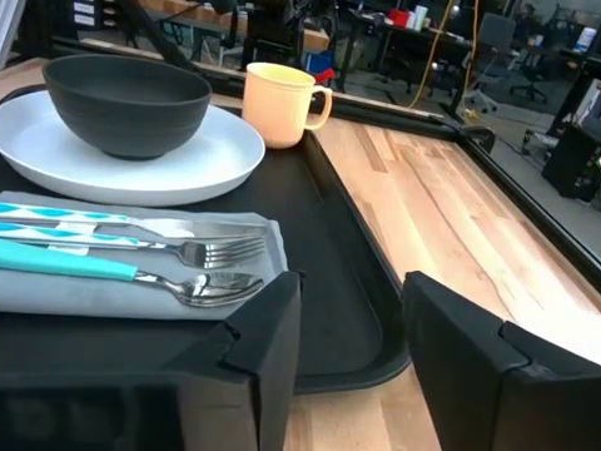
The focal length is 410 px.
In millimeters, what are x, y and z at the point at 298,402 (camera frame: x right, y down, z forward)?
(-1, 102, 234)

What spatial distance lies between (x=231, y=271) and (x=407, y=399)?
0.493ft

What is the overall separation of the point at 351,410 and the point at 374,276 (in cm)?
11.8

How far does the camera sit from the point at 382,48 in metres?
3.568

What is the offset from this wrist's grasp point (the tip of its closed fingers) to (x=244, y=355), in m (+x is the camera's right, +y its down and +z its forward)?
(-0.026, 0.002, -0.044)

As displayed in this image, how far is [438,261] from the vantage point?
39.5 centimetres

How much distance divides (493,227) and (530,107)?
4.642 metres

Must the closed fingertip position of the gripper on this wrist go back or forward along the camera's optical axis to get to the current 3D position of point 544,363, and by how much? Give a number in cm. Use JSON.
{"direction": "back", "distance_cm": 5.2}

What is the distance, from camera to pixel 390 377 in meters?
0.243

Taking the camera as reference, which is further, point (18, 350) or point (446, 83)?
point (446, 83)

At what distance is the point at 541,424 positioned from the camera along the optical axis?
4.8cm

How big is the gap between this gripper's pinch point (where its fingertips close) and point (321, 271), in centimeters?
23.3

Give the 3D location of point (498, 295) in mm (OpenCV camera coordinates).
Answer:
(185, 65, 367)

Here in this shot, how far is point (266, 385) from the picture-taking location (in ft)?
0.223

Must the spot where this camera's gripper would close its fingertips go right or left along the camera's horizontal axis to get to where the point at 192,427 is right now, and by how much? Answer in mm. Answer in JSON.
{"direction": "left", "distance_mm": 27}

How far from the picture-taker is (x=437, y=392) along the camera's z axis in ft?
0.264

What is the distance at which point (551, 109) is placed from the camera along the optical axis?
14.087 feet

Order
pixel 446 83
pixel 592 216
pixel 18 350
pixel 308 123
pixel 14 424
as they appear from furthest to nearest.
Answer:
pixel 446 83
pixel 592 216
pixel 308 123
pixel 18 350
pixel 14 424

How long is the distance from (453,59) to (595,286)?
12.028 ft

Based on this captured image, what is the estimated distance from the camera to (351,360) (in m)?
0.269

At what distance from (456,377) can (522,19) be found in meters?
4.736

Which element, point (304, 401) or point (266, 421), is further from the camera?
point (304, 401)

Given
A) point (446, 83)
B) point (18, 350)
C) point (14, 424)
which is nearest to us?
point (14, 424)

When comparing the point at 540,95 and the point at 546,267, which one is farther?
the point at 540,95

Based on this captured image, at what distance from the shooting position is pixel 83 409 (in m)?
0.036

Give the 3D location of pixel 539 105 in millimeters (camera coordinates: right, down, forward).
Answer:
(2627, -1318, 4288)

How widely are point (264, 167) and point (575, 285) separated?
1.187ft
